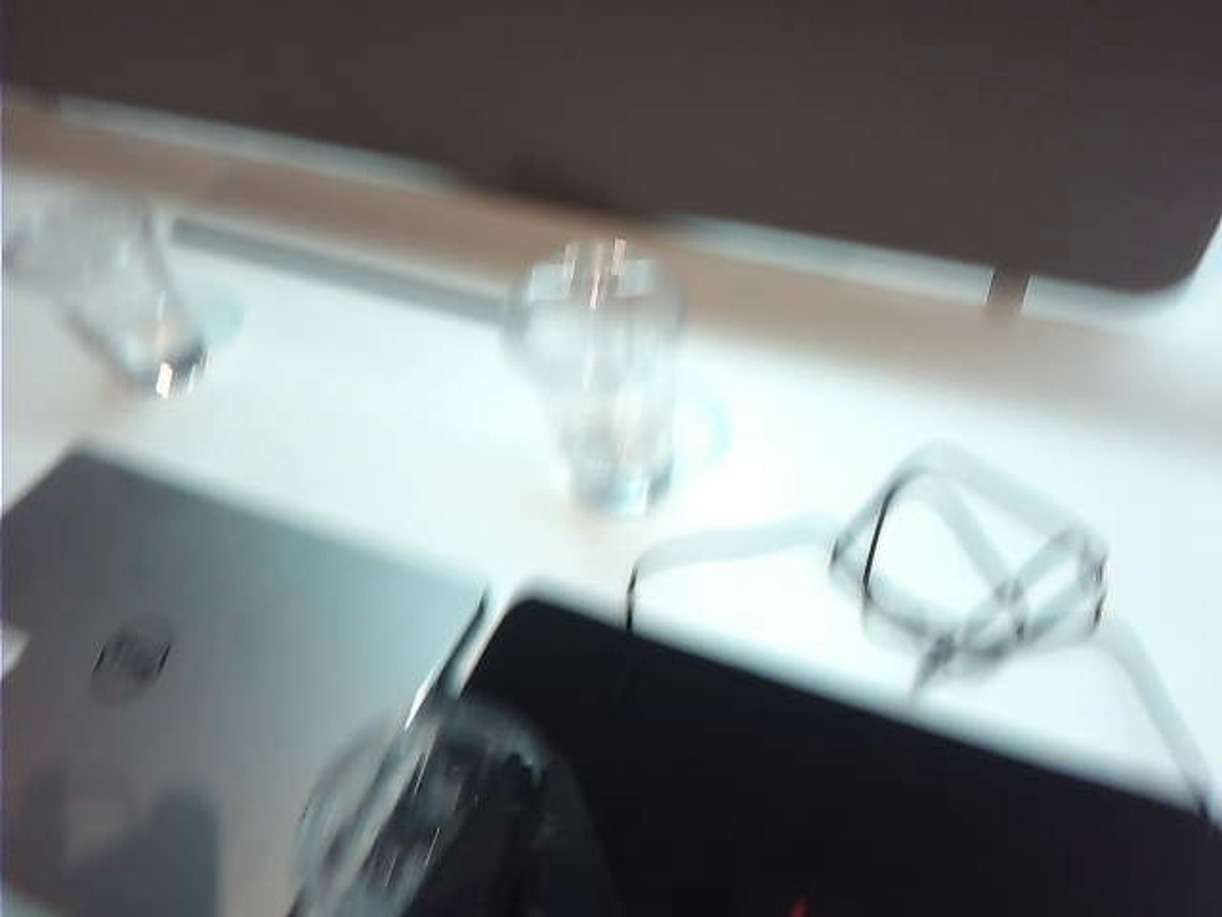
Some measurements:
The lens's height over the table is 43 cm.
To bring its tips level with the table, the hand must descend 33 cm.
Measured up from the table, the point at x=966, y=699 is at 0 cm.
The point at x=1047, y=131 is 14 cm above the table.
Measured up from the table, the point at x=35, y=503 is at 2 cm.
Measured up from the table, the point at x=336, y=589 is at 2 cm.
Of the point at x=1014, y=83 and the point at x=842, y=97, the point at x=1014, y=83 is higher.
